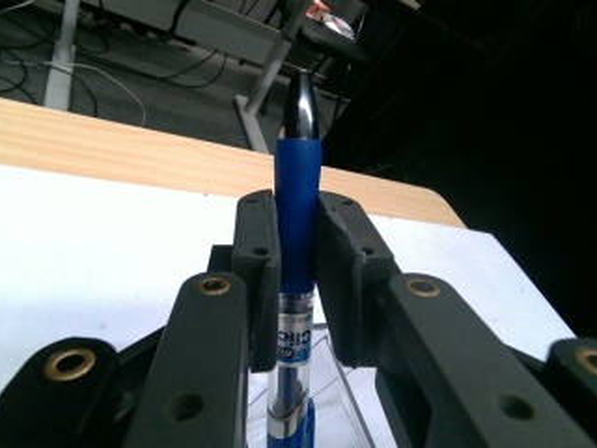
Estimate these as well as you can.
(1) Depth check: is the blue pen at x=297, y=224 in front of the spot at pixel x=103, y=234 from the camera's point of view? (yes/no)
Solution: yes
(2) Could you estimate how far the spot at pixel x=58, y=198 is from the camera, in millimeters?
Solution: 234 mm
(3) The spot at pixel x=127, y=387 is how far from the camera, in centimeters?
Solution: 6.2 cm
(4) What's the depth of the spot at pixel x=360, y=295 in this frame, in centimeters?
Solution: 8.0 cm
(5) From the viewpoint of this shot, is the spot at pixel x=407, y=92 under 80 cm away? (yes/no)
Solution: no
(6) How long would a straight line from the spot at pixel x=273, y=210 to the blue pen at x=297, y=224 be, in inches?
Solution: 0.3 in
